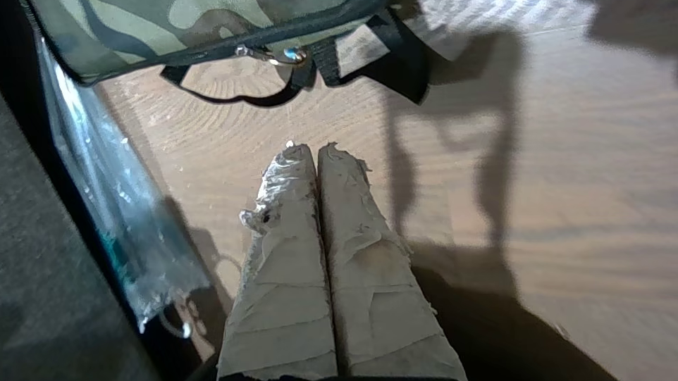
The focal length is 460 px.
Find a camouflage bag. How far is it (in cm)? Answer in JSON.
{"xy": [140, 1], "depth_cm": 30.9}
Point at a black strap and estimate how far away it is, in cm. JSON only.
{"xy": [299, 82], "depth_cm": 46.3}
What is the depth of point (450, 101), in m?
0.399
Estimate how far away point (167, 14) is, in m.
0.303
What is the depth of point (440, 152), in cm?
42.9
